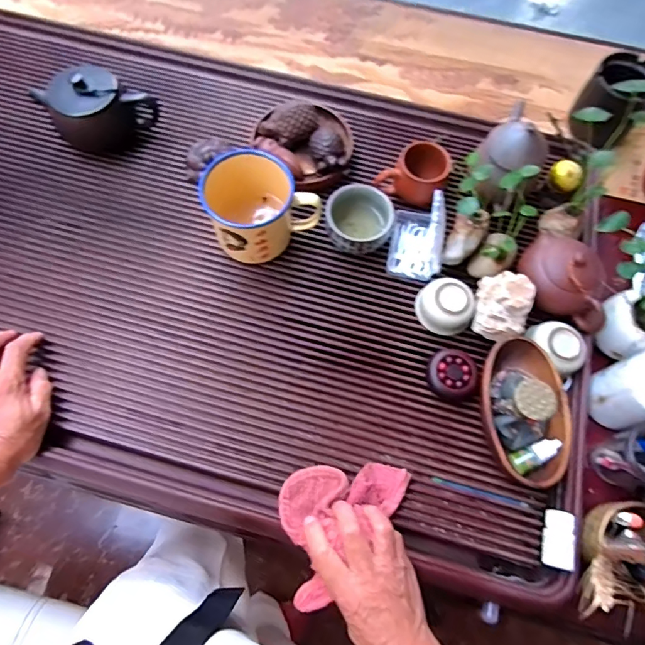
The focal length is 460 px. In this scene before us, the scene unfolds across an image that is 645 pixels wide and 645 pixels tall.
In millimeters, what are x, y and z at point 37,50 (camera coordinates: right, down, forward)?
(-412, -392, 661)

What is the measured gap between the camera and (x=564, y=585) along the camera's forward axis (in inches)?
17.08

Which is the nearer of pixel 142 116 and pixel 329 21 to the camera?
pixel 142 116

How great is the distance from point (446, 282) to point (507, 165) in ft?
0.509

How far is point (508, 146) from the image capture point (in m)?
0.527

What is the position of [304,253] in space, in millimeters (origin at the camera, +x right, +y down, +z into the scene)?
(-22, -83, 551)

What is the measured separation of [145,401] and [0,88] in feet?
1.626

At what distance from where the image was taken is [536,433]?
0.459m

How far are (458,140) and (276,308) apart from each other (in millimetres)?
319

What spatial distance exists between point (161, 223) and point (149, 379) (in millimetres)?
197

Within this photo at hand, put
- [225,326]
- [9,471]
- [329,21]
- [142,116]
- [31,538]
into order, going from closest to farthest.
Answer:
[9,471] < [225,326] < [142,116] < [329,21] < [31,538]

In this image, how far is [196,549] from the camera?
0.646 metres

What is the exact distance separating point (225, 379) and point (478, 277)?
0.316 meters

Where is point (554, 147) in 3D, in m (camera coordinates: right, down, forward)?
(0.291, -0.219, 0.584)

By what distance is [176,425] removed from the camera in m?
0.490

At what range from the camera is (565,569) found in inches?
17.18

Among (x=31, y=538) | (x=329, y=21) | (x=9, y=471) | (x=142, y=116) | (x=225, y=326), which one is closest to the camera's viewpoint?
(x=9, y=471)

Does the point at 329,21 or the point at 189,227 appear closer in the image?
the point at 189,227

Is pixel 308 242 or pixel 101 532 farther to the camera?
pixel 101 532

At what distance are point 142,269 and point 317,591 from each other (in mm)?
395

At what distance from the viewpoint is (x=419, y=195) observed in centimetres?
56.2

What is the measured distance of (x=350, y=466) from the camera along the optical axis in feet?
1.560

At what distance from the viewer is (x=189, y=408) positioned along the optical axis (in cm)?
49.8
